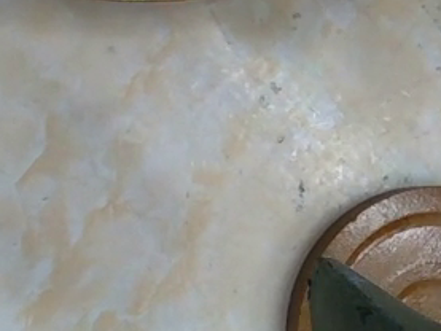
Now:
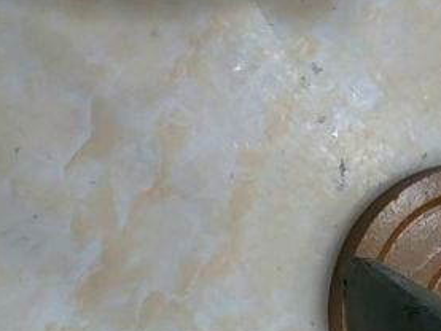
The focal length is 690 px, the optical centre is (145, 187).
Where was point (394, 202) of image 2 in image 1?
[352, 224]
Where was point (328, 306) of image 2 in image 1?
[286, 328]
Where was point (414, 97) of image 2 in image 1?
[375, 119]
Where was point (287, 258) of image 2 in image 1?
[243, 280]
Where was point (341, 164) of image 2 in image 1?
[300, 185]
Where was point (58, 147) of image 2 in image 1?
[10, 162]
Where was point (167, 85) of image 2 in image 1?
[124, 101]
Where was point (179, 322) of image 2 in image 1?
out of view
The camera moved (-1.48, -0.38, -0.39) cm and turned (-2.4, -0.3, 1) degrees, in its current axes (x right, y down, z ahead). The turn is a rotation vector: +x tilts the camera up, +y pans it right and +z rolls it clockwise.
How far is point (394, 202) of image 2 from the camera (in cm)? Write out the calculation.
Same point in image 1: (352, 224)
Lens distortion: small
With the camera's turn undone = (352, 224) rotated by (2.4, 0.3, -1) degrees = (356, 191)
Parallax in x = 356 − 394 = -38 px
Pixels from centre = 356 − 145 = 211 px
Depth = (focal length × move right − pixels from centre × move ahead) / parallax = (690 × (-1.48) − 211 × (-0.39)) / (-38) = (-1021.2 − (-82.29)) / (-38) = -938.91 / (-38) = 24.7 cm
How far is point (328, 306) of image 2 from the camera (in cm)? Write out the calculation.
Same point in image 1: (286, 328)
Lens distortion: small
With the camera's turn undone = (286, 328) rotated by (2.4, 0.3, -1) degrees = (291, 296)
Parallax in x = 291 − 328 = -37 px
Pixels from centre = 291 − 145 = 146 px
Depth = (focal length × move right − pixels from centre × move ahead) / parallax = (690 × (-1.48) − 146 × (-0.39)) / (-37) = (-1021.2 − (-56.94)) / (-37) = -964.26 / (-37) = 26.1 cm
